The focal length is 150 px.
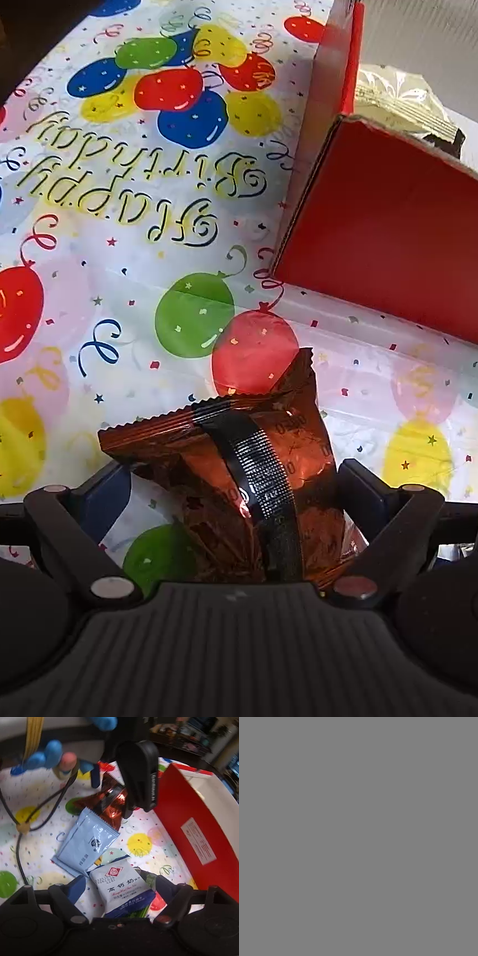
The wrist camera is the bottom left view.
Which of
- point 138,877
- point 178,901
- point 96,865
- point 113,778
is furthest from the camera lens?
point 113,778

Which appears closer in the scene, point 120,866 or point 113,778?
point 120,866

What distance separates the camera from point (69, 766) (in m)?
0.117

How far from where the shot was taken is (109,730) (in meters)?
0.099

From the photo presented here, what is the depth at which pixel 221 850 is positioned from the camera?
18.2 cm

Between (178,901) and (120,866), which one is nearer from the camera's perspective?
(178,901)

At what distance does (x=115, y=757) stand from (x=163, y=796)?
0.148 m

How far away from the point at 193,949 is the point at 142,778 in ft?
0.480

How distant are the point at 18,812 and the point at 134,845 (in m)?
0.210

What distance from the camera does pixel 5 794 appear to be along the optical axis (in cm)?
20.6

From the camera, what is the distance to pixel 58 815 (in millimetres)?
225

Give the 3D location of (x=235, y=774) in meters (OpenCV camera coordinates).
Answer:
(2.529, -1.423, 2.214)

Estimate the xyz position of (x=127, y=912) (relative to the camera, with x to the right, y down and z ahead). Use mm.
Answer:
(9, 83, 145)

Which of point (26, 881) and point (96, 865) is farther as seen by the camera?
point (96, 865)

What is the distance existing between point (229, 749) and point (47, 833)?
16.677ft

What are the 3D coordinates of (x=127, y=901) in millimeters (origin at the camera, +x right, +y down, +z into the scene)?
(9, 71, 148)

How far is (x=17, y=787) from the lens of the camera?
0.728 ft

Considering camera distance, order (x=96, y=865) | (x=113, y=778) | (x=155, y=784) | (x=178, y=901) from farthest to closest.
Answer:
(x=113, y=778) → (x=96, y=865) → (x=155, y=784) → (x=178, y=901)

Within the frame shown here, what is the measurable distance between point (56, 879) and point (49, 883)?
0.011m

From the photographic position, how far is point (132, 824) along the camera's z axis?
26.3cm

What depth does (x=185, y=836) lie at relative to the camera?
0.243 metres

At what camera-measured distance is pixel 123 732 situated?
0.376 ft

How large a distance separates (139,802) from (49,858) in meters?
0.142
